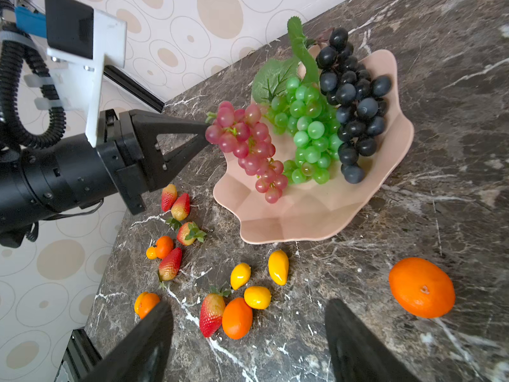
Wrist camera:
Operator: Suppose a fan blew on the tangerine near (420, 284) from the side that faces the centre of the picture. Which way would it get pushed, right or left?
Robot: right
Operator: For a vector drawn from the leaf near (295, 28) to the long strawberry near (172, 261) in image coordinates, does its horizontal component point left or right?
Robot: left
Operator: An arrow in the image starts at the leaf and ends at the long strawberry near (172, 261). Ignoring vertical movement, which way does it point, left or right?
Robot: left
Operator: Suppose a depth sensor's output is colored so far things are bright and near things are dark. Which of the long strawberry near (172, 261) or the tangerine near (420, 284) shows up darker?
Robot: the tangerine
Operator: Would the long strawberry near (172, 261) need a longer hook than the leaf to pull it in to the camera?
Robot: yes
Operator: Which way should the gripper move sideways to back away from the tangerine near (420, 284), left or right, from the camera's view?
Robot: left
